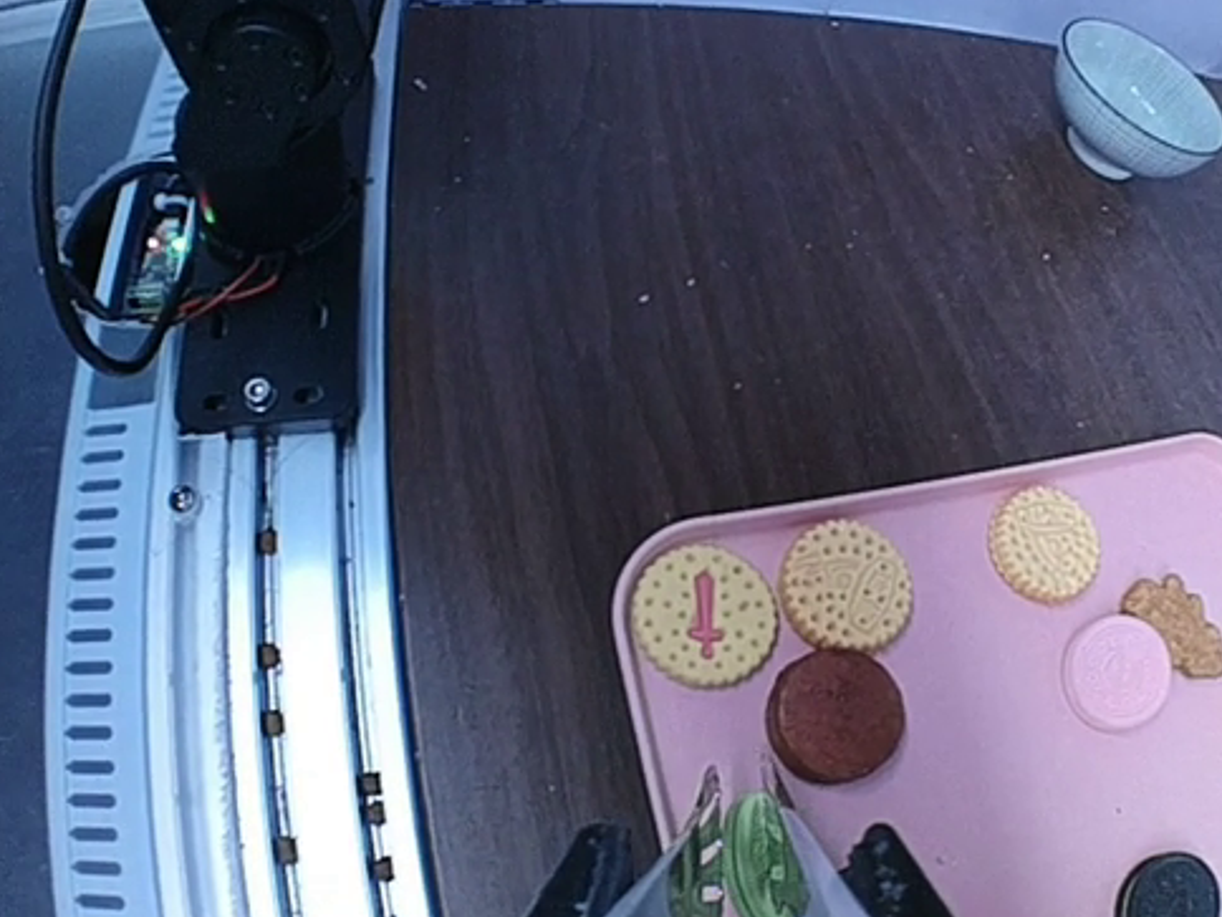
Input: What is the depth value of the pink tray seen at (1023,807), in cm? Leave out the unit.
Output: 26.7
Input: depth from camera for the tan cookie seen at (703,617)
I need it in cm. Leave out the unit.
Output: 27.4
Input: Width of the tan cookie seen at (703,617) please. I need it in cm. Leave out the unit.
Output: 4.8
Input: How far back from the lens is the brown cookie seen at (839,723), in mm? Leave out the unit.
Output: 255
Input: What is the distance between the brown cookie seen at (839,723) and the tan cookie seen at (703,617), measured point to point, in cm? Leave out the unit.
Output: 5.6
